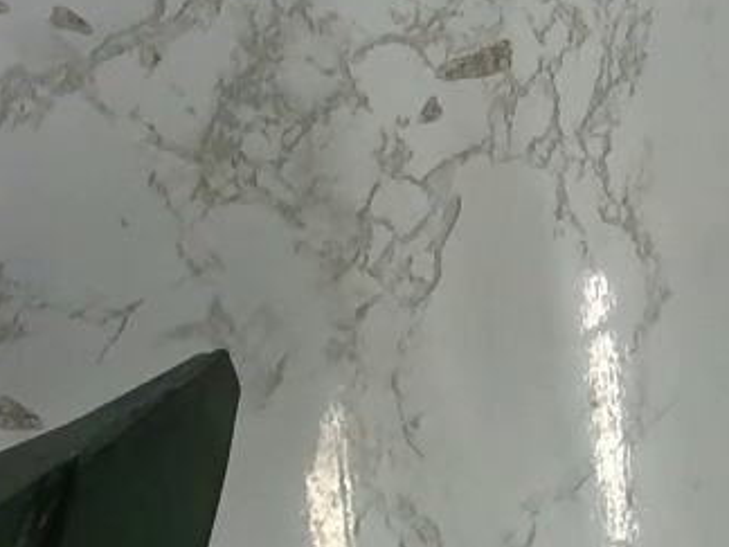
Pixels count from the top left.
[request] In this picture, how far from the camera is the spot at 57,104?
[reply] 21.3 cm.
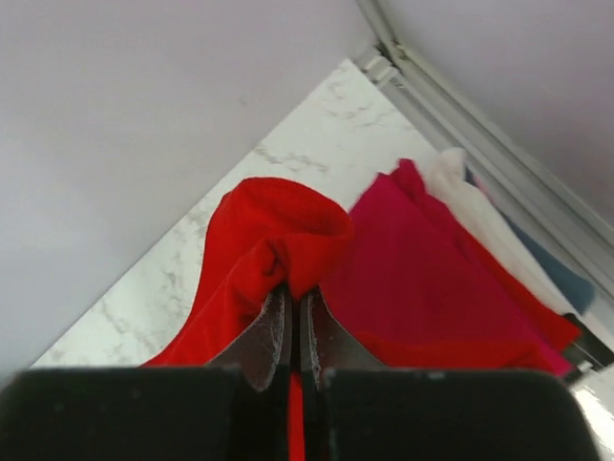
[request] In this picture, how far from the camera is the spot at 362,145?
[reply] 56.9 cm.
